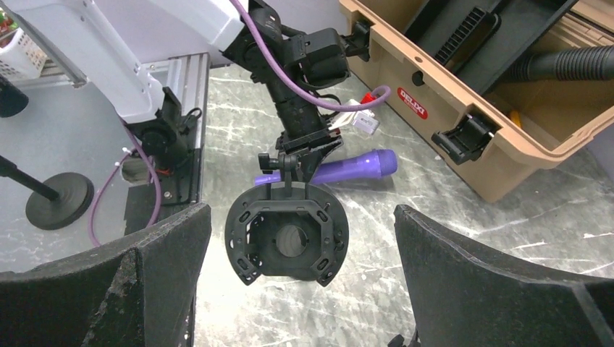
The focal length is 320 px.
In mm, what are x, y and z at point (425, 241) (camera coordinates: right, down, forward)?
(38, 23, 106)

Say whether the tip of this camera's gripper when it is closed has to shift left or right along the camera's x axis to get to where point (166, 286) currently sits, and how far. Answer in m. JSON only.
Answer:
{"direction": "left", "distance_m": 0.044}

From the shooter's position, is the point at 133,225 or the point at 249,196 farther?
the point at 133,225

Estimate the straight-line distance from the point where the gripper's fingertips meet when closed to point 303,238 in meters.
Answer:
0.159

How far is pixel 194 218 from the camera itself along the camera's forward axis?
12.9cm

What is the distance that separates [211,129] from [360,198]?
1.082 feet

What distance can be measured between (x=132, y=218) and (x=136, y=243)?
51.6 cm

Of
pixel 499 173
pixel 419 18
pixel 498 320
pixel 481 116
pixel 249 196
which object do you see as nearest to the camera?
pixel 498 320

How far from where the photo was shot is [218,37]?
0.355 meters

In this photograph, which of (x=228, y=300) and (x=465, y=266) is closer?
(x=465, y=266)

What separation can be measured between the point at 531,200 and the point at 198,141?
612mm

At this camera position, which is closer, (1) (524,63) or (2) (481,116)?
(2) (481,116)

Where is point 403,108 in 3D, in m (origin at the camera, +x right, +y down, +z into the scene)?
(0.172, -0.119, 0.592)

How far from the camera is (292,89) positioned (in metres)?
0.394

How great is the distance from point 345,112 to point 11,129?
0.719 m

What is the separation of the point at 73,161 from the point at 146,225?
0.233 m

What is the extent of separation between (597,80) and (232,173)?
582 millimetres

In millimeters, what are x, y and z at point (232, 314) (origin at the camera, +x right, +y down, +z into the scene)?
(-118, 208, 457)

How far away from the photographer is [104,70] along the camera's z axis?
39.1cm

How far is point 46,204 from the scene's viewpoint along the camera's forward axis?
545mm

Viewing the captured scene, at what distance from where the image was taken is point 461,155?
39.6cm

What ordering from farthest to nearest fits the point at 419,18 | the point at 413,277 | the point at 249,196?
the point at 419,18 → the point at 249,196 → the point at 413,277

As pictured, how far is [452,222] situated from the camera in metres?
0.510

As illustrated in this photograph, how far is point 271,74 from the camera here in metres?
0.402

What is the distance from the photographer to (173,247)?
11.0cm

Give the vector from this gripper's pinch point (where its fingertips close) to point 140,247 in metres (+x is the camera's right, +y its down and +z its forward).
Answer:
(-0.045, 0.004, -0.058)

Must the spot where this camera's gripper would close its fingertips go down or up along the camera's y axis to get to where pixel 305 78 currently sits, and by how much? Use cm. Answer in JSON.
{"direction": "up", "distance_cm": 14.6}
